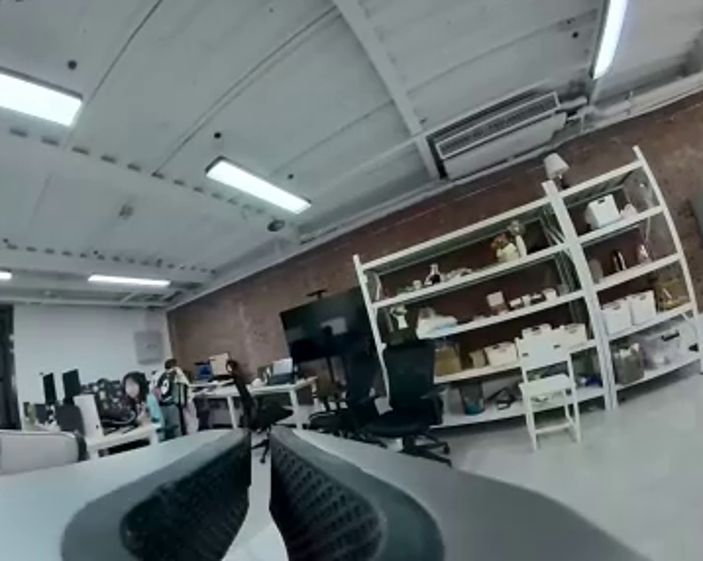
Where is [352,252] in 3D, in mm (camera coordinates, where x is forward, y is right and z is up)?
(4334, 22, 407)

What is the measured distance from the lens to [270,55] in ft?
5.502

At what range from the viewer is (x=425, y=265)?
387.6cm

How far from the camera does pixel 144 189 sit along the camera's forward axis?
2.217 m

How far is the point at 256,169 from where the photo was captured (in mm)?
2893

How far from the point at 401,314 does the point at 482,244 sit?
1313mm

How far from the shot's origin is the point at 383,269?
388.6cm

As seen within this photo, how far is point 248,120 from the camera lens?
2.192 m

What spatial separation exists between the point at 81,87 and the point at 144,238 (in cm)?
259.8

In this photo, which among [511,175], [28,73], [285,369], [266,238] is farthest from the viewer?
[266,238]

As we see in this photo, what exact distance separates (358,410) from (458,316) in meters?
1.702

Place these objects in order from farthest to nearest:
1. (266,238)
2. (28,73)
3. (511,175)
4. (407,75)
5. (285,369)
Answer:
(266,238) > (285,369) > (511,175) > (407,75) > (28,73)

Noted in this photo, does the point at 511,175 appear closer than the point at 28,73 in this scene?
No

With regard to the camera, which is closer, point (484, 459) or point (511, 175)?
point (484, 459)

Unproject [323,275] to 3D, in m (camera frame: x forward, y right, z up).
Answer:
(4.473, -0.417, 0.073)

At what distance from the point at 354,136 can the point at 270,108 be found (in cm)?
100.3

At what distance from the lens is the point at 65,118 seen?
0.981 meters

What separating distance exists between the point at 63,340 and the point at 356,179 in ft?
17.738

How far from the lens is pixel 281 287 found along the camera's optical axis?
475.5cm

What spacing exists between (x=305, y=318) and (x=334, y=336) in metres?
0.493

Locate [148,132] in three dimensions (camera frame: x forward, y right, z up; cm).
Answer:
(183.1, -152.8, 122.2)

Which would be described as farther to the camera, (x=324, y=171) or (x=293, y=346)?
(x=293, y=346)

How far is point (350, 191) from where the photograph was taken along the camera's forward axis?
13.243 feet
